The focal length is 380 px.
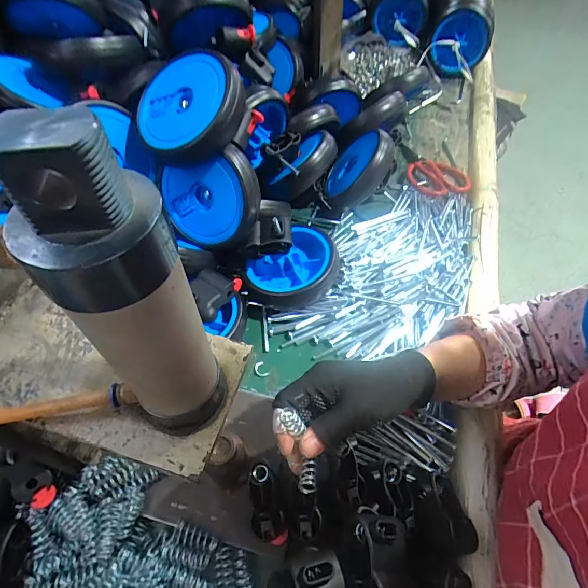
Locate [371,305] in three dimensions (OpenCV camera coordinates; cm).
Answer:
(10.2, 1.5, 49.7)

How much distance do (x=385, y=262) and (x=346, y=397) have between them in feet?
0.861

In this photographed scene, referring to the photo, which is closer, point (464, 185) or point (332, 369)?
point (332, 369)

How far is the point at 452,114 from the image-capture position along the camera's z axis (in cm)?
78.7

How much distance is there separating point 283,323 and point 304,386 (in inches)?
7.40

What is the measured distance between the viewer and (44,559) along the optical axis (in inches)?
13.11

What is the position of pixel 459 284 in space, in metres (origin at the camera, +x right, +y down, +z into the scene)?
(0.221, -0.013, 0.505)

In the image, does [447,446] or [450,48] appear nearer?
[447,446]

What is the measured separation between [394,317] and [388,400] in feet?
0.594

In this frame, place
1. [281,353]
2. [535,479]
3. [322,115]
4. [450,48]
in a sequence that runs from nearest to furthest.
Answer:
[535,479] → [281,353] → [322,115] → [450,48]

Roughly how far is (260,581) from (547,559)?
0.229 metres

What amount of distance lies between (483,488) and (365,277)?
276 millimetres

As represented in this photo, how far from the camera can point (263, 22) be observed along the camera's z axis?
24.97 inches

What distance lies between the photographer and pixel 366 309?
19.54 inches

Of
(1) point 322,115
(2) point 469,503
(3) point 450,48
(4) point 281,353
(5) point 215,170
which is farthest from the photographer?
(3) point 450,48

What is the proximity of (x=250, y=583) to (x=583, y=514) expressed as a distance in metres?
0.267

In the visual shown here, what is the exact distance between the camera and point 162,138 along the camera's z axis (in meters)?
0.418

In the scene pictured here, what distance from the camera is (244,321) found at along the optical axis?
49.7cm

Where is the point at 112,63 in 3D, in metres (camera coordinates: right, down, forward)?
(-0.232, -0.295, 0.480)

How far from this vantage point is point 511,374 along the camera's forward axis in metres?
0.357

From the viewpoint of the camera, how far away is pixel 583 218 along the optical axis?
156.0cm

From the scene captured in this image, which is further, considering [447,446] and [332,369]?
[447,446]

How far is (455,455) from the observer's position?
1.272ft
